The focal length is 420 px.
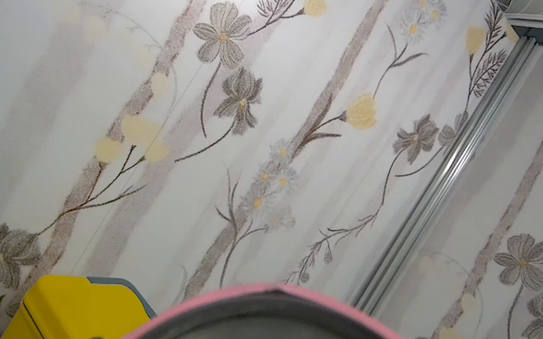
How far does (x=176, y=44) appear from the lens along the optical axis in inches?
24.05

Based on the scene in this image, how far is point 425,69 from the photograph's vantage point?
86.4 centimetres

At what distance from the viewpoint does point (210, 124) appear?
679mm

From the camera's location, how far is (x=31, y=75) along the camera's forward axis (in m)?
0.529

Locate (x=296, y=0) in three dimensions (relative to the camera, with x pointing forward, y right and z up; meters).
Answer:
(0.682, 0.041, 0.265)

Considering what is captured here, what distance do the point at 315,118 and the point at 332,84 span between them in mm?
67

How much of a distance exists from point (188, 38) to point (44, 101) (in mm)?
215

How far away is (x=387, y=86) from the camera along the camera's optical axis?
2.722ft

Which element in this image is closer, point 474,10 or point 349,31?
point 349,31

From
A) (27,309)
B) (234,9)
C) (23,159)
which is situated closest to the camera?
(27,309)

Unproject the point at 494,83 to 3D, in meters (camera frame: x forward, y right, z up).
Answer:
(0.966, 0.507, 0.189)

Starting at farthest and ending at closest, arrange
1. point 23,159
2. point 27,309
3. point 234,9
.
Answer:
point 234,9, point 23,159, point 27,309

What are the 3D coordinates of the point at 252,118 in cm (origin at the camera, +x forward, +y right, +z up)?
(71.2, -3.2, 8.4)

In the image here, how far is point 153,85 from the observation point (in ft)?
2.013

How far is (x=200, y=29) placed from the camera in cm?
62.1

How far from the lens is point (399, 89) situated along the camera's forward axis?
2.776 ft

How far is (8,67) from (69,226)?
0.226 metres

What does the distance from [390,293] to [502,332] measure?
0.731ft

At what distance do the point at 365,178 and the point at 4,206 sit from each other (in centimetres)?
62.9

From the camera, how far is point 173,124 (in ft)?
2.125

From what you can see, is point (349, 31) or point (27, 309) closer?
point (27, 309)

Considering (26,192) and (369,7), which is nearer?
(26,192)

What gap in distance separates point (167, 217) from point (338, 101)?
36.3 centimetres
